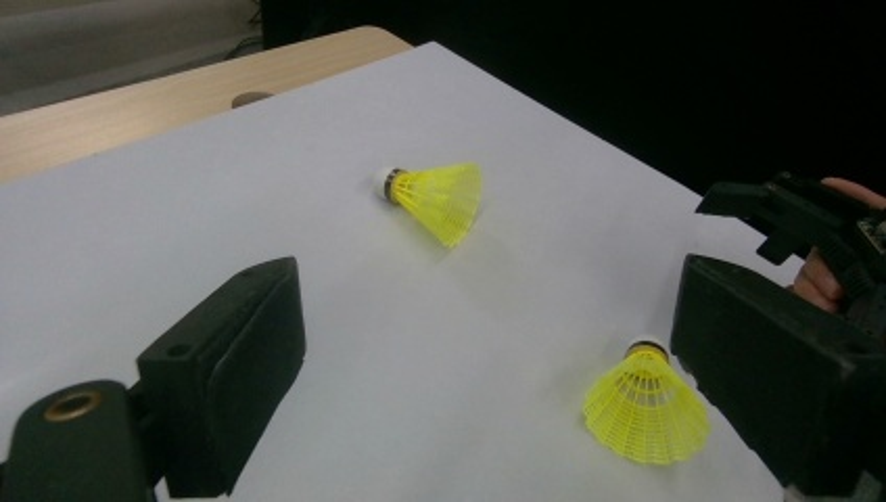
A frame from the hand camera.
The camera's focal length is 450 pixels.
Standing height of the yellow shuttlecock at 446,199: 5.5 centimetres.
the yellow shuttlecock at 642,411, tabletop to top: 4.3 centimetres.
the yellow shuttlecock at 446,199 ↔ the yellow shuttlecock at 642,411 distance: 18.6 centimetres.
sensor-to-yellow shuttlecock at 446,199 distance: 31.2 centimetres.
